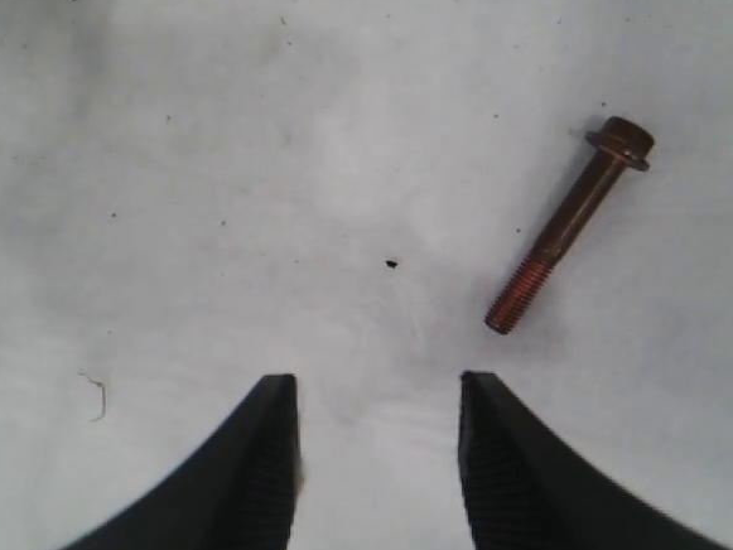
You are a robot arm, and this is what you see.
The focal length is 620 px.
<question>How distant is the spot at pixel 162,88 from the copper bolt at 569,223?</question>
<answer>0.150 m</answer>
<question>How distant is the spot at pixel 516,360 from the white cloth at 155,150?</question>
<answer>0.147 m</answer>
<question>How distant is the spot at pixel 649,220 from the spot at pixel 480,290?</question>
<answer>0.057 m</answer>
